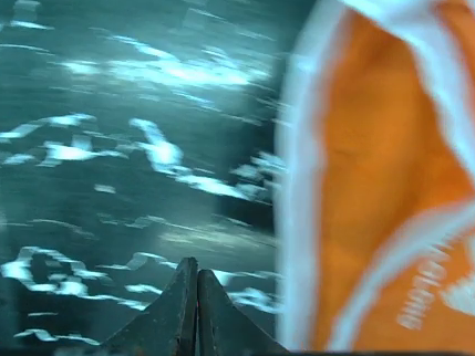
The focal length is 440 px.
Q: How much farther forward along the tool axis is the fabric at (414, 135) than the fingertips in cm? Format: JSON
A: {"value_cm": 3}
Q: What direction, left or right, puts the gripper in line with the fabric? Format: JSON
A: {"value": "right"}
